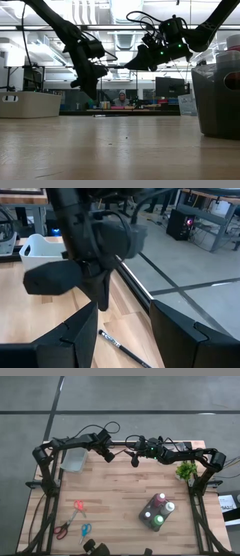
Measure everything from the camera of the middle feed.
Should the arm shift up or down, in the image from its camera, to be aimed at the brush at (124, 348)? Tell me briefly.
Answer: Down, in its own frame.
How far past the fingertips, in the pointing direction, is the brush at (124, 348)? Tell me briefly.
Answer: 5.2 in along the approach axis.
